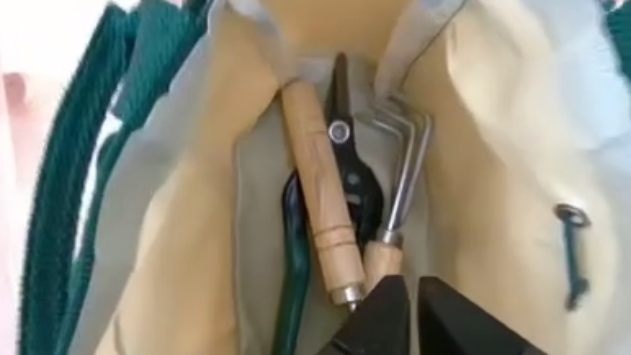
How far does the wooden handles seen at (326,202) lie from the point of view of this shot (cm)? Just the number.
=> 22.0
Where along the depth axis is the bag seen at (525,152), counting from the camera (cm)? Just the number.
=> 14.9
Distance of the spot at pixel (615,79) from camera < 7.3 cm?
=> no
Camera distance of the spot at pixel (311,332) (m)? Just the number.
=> 0.245
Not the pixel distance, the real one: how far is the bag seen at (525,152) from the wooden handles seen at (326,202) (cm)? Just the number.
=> 9.2
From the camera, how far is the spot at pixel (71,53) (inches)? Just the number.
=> 10.3
